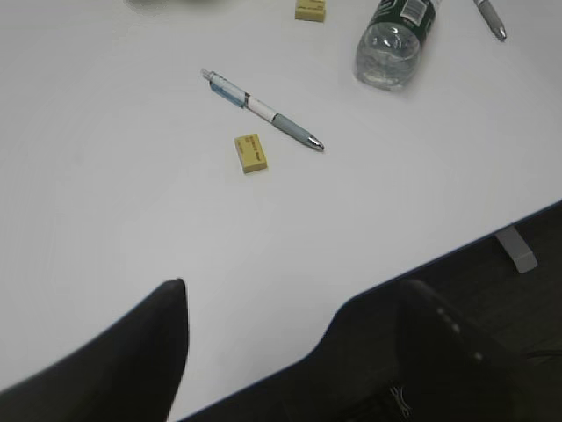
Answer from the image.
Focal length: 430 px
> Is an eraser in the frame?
Yes.
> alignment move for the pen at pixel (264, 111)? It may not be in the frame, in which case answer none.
Left by 0.020 m, up by 0.001 m.
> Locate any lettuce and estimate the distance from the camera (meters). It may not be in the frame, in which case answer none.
none
